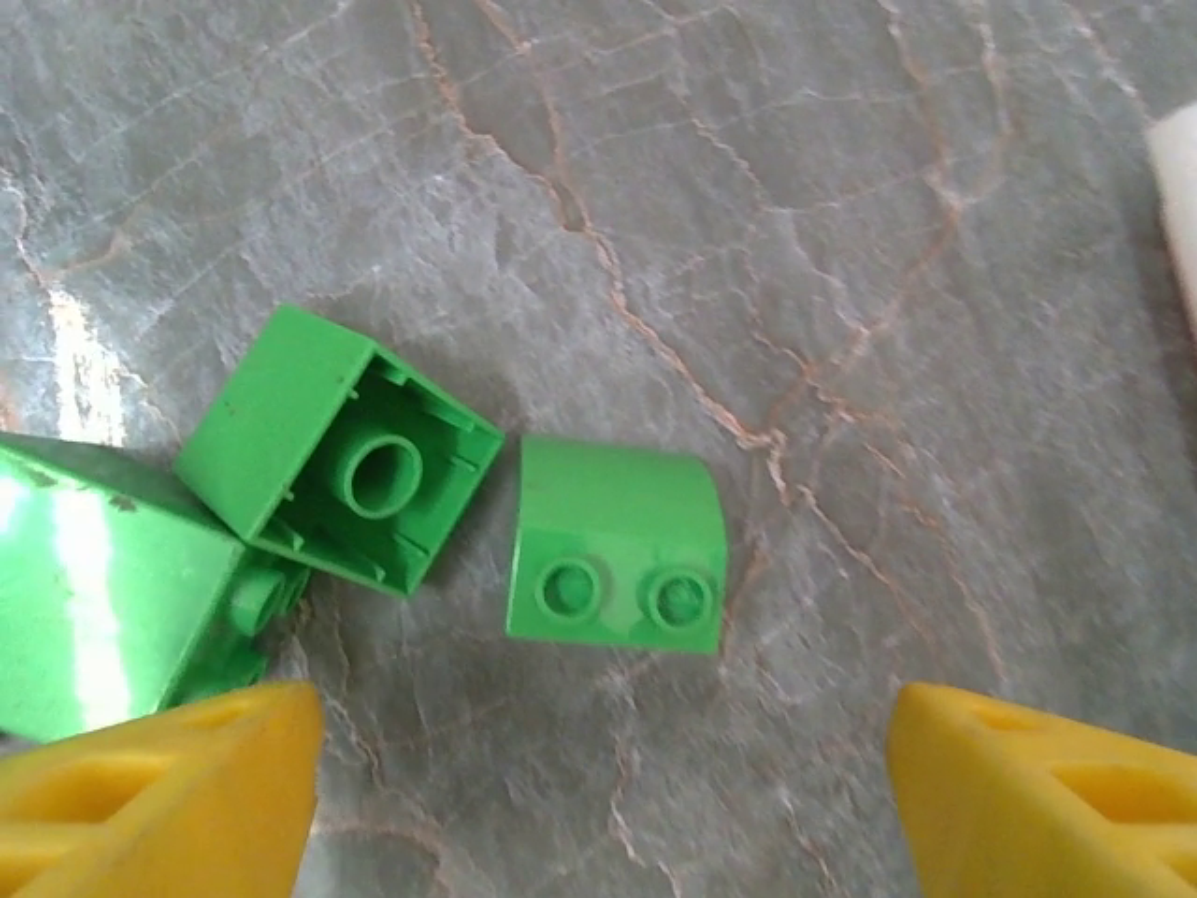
In this photo, which way should my eyes move to go from the square green brick near column 337, row 449 to the curved green brick near column 618, row 549, right or left?
Right.
Counting objects from the left edge of the photo, would the curved green brick near column 618, row 549 be counted before the square green brick near column 337, row 449?
No.
